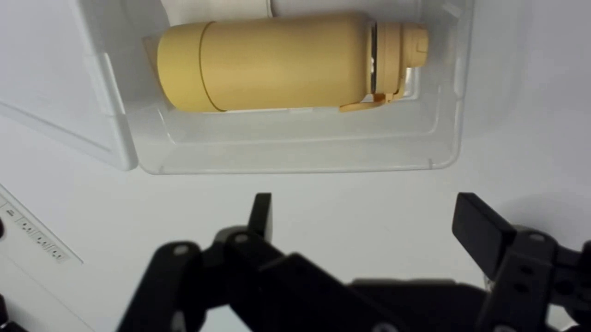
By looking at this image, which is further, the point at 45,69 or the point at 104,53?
the point at 45,69

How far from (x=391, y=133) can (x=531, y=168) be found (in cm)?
16.6

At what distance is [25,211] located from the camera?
62.9cm

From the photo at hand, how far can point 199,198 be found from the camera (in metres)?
0.516

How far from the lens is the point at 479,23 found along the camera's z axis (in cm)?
32.3

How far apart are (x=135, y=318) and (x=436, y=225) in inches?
17.08

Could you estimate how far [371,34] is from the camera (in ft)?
0.971

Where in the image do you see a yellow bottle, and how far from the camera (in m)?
[286, 65], 0.301 m

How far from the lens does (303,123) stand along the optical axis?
1.321 ft

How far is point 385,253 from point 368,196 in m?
0.102

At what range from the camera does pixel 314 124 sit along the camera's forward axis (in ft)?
1.311

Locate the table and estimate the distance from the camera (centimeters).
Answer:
(185,203), 52.9 centimeters

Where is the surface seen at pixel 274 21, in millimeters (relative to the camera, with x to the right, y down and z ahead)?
(-21, -136, 315)

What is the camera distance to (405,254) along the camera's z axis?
1.597 ft

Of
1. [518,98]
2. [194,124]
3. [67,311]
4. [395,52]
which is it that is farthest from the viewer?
[67,311]

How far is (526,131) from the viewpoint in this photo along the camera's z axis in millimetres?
366

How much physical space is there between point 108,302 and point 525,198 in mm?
785

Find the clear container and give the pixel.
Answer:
(296, 159)

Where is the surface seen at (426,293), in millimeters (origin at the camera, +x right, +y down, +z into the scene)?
(35, 34, 92)

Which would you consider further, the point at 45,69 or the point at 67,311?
the point at 67,311
